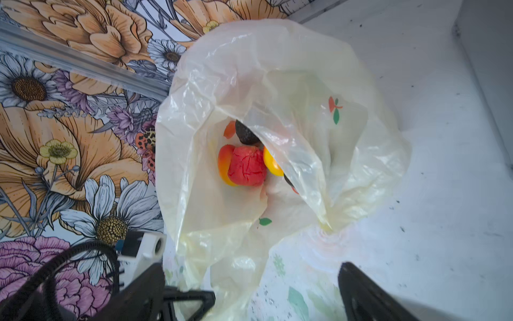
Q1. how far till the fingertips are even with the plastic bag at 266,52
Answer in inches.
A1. 5.2 inches

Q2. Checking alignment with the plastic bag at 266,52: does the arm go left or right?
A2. Right

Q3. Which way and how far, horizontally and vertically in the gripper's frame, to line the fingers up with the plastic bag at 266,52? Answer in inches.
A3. Right by 0.6 inches, then up by 4.1 inches

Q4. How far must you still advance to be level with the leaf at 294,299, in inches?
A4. 4.6 inches

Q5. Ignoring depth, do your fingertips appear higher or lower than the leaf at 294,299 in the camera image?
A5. Higher

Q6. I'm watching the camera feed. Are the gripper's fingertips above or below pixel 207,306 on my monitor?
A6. Above

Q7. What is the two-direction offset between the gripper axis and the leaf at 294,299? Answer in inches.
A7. Right by 3.0 inches, then down by 9.0 inches

